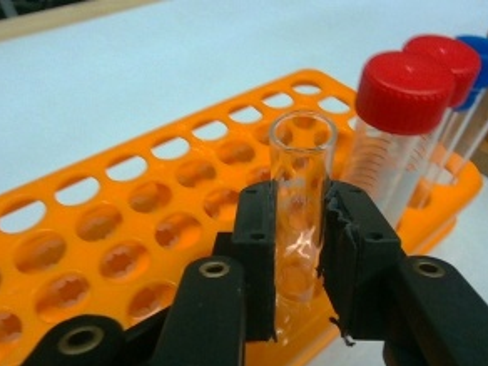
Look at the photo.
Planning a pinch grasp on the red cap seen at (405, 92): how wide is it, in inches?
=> around 0.8 in
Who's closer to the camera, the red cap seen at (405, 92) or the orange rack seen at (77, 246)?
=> the red cap
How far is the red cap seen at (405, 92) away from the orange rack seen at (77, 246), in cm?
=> around 12.3 cm
